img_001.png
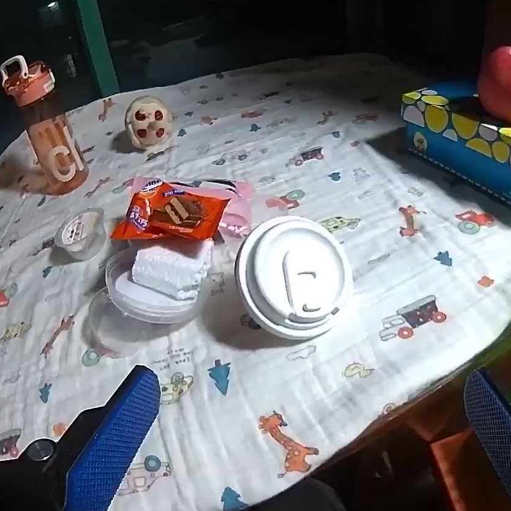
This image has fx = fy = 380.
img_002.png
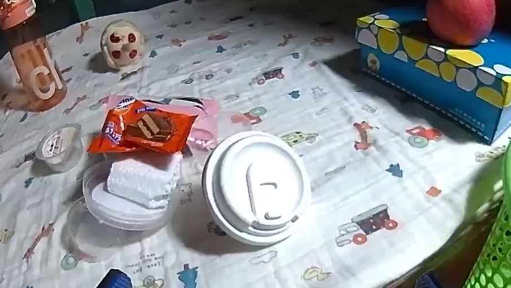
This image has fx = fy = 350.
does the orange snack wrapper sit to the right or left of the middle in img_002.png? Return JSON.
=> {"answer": "left"}
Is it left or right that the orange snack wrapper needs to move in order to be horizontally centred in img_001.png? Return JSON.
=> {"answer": "right"}
